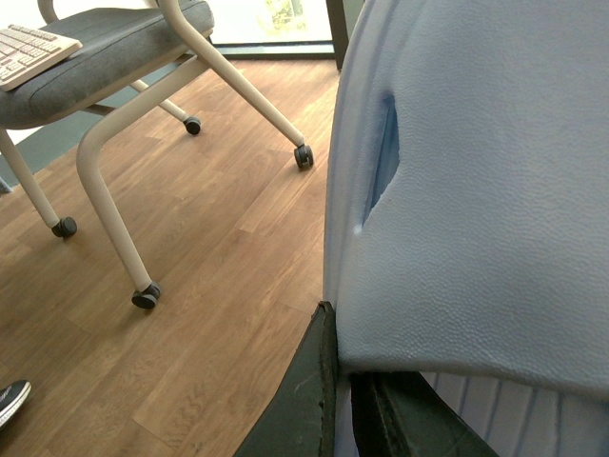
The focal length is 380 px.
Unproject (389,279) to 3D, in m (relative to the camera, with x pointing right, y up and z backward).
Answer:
(0.015, -0.008, -0.068)

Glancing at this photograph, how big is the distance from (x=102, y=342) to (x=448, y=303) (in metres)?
0.870

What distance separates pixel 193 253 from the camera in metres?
0.892

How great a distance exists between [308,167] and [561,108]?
974 mm

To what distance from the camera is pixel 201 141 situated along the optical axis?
4.161 feet

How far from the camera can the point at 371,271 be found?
7.1cm

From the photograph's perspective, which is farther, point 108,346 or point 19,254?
point 19,254

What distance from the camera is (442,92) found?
0.222ft

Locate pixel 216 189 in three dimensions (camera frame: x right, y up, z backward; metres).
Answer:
(-0.242, 0.121, -1.050)

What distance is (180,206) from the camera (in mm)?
1037

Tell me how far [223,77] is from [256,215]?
33.1cm

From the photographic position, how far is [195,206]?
102.1cm

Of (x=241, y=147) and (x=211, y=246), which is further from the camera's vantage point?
(x=241, y=147)

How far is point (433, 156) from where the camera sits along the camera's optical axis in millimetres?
67

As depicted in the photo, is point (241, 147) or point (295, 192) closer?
point (295, 192)

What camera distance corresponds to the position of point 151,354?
73.2 cm

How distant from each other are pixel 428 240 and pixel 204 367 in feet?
2.275

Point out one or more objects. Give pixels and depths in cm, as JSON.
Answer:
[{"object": "pale blue slide slipper", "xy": [476, 190], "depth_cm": 6.2}, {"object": "wheeled chair", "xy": [115, 57], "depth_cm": 61.5}, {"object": "keyboard", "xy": [29, 49], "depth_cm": 62.8}]
